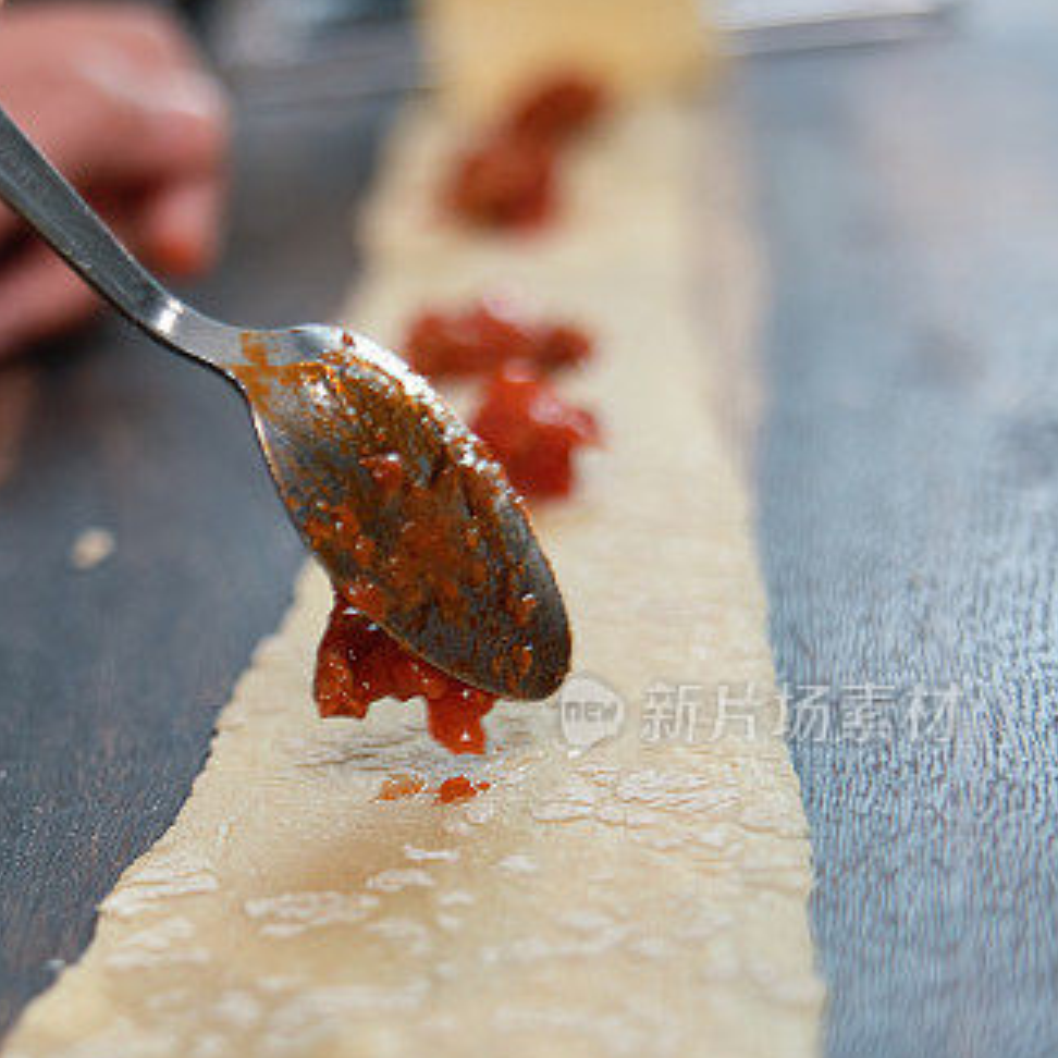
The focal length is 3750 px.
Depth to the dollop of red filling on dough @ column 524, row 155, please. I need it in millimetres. It's about 632 mm away.
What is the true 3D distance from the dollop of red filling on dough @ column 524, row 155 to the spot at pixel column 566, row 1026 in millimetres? They're about 325 mm apart.
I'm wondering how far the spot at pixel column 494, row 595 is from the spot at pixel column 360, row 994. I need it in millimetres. 60 mm or so.
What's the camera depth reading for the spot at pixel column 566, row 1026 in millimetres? I'd estimate 332 mm.
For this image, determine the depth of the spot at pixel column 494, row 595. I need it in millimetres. Its depth is about 384 mm.
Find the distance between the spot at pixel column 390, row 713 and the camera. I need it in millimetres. The depth is 400 mm.
